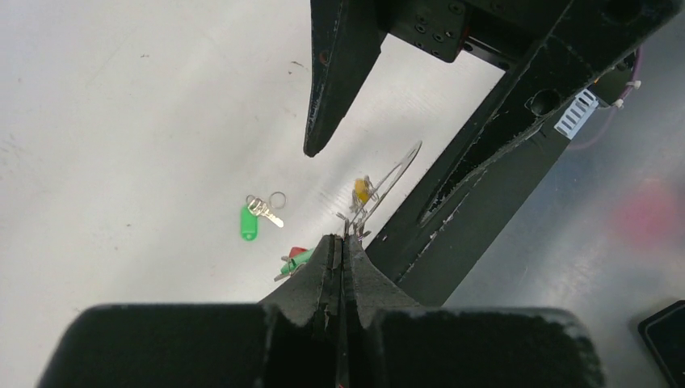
**Find the distance between the spot at pixel column 413, row 132 and the camera.**
Around 477 mm.

**Find the distance between the spot at pixel column 331, row 186 and the camera.**
Around 475 mm.

**Find the distance between the spot at pixel column 105, row 276 and the camera.**
Around 472 mm.

**Find the distance between the spot at pixel column 664, row 297 and the camera.**
Around 470 mm.

**Find the distance between the spot at pixel column 542, row 212 and the camera.**
Around 473 mm.

